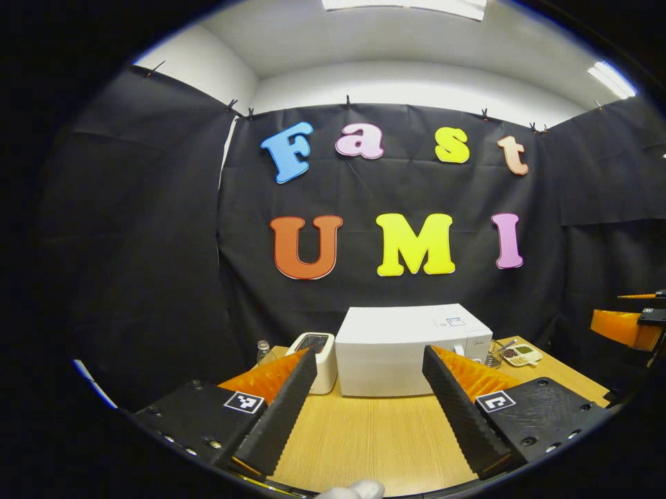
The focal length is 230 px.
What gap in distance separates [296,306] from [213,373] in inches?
21.91

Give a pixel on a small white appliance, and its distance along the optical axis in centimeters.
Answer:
(322,357), 53.0 centimeters

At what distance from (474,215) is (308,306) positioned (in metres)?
0.859

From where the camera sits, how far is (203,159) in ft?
2.595

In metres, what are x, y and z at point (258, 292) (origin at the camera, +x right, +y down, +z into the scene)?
(-0.321, 0.199, 0.890)

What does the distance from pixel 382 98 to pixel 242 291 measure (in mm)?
1276

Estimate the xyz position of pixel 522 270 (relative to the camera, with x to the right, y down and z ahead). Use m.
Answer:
(0.863, 0.111, 0.747)

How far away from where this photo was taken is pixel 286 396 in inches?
3.24

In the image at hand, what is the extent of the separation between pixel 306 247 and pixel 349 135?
2.030ft

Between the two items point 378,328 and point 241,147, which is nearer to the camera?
point 378,328

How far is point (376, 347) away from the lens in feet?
1.476

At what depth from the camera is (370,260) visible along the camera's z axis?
2.923 feet

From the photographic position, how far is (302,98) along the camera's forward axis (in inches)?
37.86

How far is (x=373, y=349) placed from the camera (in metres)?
0.452

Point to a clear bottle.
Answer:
(263,351)

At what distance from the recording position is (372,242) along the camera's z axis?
89.6cm

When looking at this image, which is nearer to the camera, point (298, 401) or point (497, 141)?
point (298, 401)

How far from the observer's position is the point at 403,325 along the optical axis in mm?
526

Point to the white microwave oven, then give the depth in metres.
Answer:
(397, 350), 0.440 metres
